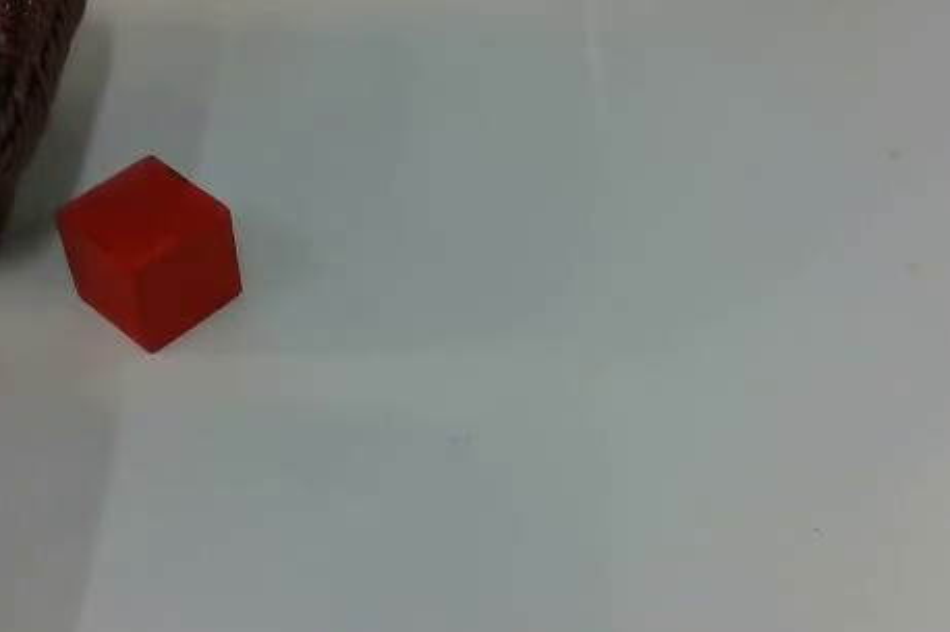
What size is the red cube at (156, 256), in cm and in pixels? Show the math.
Physical size ≈ 6.5 cm
Opposite edges: (106, 182), (199, 319)
Size in the image = √((199 − 106)² + (319 − 182)²) = 166 px
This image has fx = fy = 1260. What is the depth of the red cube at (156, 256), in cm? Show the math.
Distance from the camera = focal length × physical size / size in the image = 1260 × 6.5 / 166 = 49.3 cm
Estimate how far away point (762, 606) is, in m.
0.440
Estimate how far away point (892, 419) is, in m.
0.495
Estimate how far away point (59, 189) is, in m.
0.580
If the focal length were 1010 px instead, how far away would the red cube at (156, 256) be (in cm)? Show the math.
Distance from the camera = focal length × physical size / size in the image = 1010 × 6.5 / 166 = 39.5 cm
